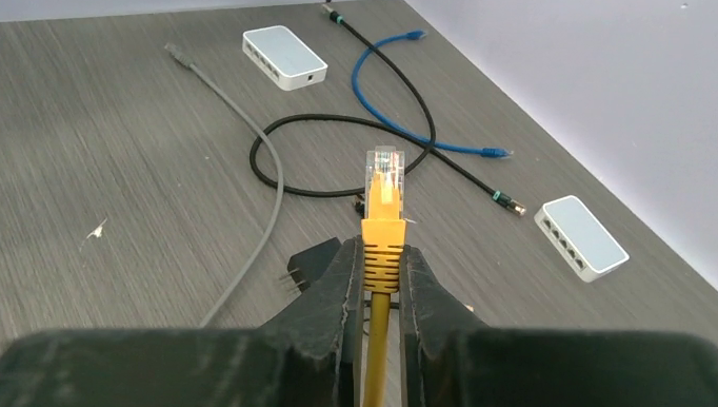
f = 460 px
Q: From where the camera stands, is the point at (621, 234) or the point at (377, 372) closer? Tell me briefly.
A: The point at (377, 372) is the nearer one.
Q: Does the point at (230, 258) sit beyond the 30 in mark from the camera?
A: No.
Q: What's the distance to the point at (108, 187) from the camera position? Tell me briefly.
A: 17.2 in, roughly.
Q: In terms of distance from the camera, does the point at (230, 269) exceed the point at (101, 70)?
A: No.
